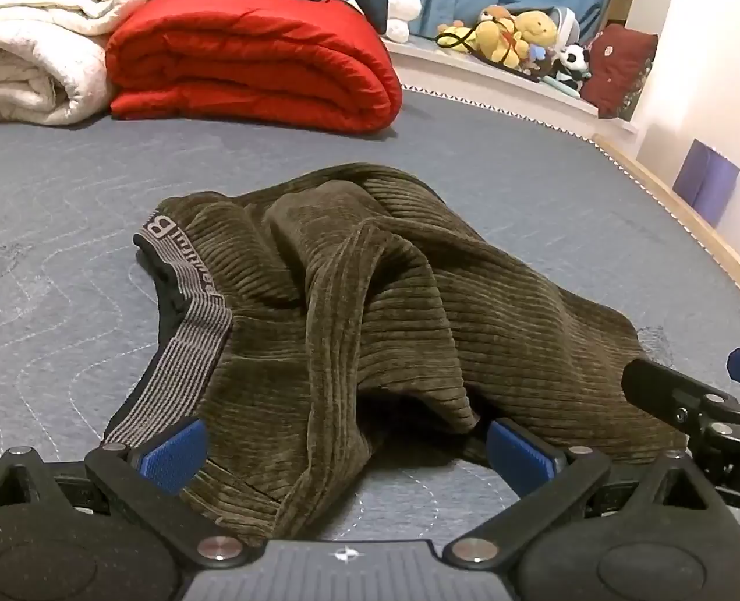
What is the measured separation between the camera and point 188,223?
16.22 inches

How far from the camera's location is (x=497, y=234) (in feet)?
2.021

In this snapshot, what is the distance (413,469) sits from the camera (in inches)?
11.76

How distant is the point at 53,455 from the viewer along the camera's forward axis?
235mm

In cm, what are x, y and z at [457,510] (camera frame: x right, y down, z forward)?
(6.3, 14.8, 27.8)

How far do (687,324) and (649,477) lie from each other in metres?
0.660

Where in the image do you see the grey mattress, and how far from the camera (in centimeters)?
(13,254), 37.6 centimeters

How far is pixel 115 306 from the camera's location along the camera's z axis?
36.0 cm

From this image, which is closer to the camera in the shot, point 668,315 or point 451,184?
point 668,315

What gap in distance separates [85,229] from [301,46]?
1.588 feet

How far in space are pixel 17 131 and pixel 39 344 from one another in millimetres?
688

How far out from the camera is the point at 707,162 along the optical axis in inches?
40.68

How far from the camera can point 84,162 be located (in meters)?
0.566

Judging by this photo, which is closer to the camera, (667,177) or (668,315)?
(668,315)

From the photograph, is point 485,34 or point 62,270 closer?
point 62,270

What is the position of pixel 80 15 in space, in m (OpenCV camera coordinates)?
(-0.575, -0.591, 0.589)

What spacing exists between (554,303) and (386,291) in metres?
0.156

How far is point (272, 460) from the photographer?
0.251 m
